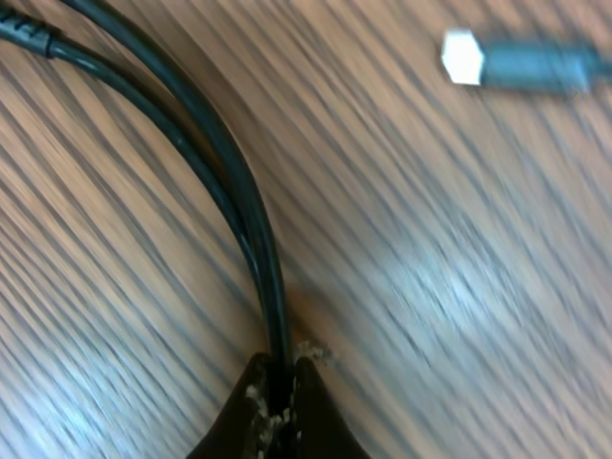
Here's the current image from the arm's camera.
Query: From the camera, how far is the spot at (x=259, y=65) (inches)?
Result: 3.8 in
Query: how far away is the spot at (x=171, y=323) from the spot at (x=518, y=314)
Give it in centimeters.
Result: 8.3 cm
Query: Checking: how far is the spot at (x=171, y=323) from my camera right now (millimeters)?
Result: 96 mm
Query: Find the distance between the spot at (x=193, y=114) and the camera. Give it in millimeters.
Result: 87 mm
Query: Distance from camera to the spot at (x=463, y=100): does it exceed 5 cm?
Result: yes
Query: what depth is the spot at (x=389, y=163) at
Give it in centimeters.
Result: 9.8 cm
